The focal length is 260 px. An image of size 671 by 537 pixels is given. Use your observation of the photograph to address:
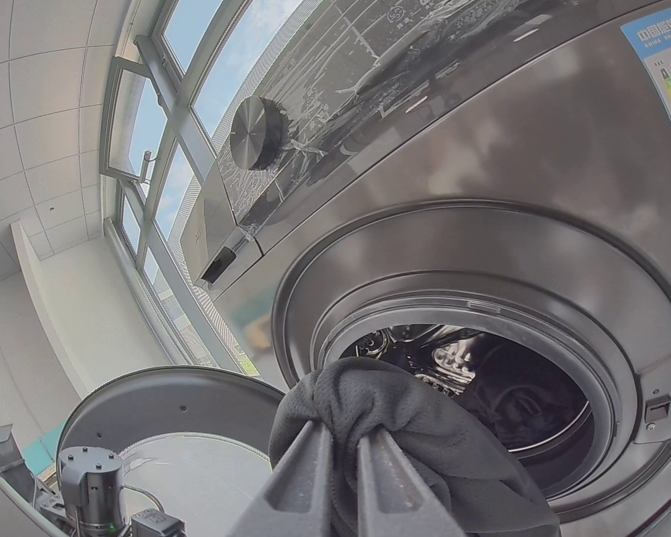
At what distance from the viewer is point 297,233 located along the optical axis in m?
0.21

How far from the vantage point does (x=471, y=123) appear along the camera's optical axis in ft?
0.37

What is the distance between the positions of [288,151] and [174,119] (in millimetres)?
1746

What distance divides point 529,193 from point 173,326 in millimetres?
4008

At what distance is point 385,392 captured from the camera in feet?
0.25

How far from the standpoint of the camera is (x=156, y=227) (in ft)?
7.80

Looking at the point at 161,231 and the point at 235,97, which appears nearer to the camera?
the point at 235,97

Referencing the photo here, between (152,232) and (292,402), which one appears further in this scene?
(152,232)

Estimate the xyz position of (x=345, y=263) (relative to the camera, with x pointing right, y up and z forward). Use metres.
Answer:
(0.008, 0.004, 0.209)

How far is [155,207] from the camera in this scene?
2198 millimetres

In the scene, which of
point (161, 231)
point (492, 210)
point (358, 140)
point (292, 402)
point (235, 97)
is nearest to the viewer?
point (292, 402)

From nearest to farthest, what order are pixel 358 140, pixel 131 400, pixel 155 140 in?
pixel 358 140, pixel 131 400, pixel 155 140

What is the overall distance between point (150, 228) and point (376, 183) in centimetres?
302.6

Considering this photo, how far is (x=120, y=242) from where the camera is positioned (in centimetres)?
308.6

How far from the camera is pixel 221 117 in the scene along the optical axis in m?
1.32

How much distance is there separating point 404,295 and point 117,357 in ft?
13.45

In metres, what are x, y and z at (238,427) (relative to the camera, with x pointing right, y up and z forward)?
(-0.127, -0.206, 0.285)

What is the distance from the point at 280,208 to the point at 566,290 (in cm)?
21.6

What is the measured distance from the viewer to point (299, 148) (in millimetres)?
168

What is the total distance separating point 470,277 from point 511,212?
0.05 meters

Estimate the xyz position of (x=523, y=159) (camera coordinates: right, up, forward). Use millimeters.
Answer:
(94, 56, 106)

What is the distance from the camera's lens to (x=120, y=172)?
84.78 inches

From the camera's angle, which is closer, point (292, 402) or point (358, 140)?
point (292, 402)
